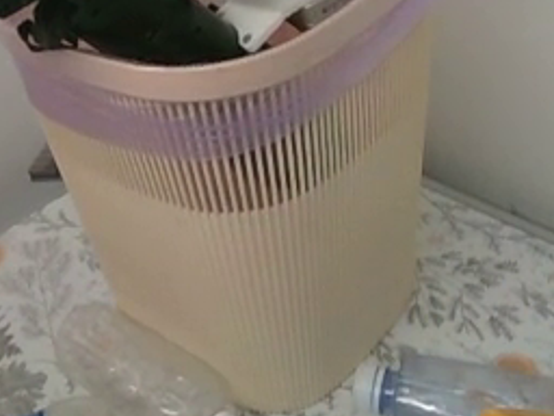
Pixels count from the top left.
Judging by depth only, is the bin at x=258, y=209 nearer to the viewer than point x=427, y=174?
Yes
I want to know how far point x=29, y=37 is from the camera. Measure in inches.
The z-distance from the camera to point x=29, y=37 is 18.1 inches.
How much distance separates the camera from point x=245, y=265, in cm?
Looking through the camera, point x=245, y=265 is about 53.1 centimeters away.
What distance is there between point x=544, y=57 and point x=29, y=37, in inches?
distance from point x=544, y=57 to point x=29, y=37 is roughly 17.0 inches
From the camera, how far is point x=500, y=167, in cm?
Along the camera's viewing axis, point x=500, y=167 is 80.7 centimeters out.
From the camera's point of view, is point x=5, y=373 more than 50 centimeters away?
Yes
